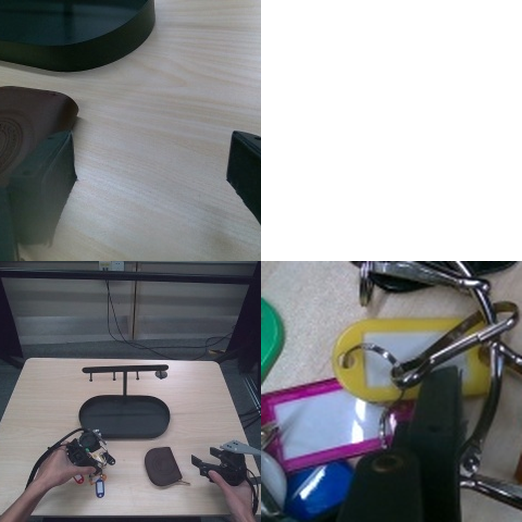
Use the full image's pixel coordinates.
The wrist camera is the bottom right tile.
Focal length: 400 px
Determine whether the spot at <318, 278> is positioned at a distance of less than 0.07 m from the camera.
nope
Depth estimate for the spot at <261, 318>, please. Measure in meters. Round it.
0.11 m
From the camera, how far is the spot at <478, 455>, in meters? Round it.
0.11 m
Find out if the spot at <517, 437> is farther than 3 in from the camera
yep
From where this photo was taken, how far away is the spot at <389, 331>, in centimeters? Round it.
11 cm
